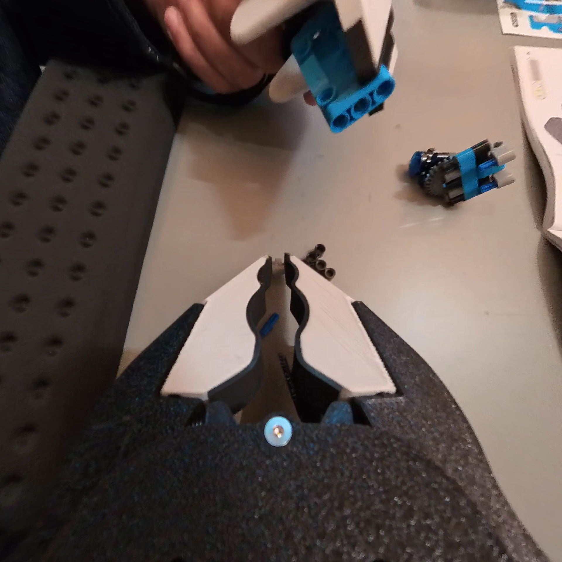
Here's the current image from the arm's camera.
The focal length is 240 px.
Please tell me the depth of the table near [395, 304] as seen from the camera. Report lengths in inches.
Depth: 6.1 inches.
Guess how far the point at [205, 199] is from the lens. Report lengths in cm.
17.9 centimetres, roughly.
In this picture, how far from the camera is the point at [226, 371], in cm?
It's 6.8 centimetres away.
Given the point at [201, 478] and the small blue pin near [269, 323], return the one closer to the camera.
the point at [201, 478]
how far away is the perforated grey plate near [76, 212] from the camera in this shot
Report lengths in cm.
15.0 centimetres.
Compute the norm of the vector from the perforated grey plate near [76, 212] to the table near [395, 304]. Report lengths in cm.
Straight line: 21.4 centimetres.
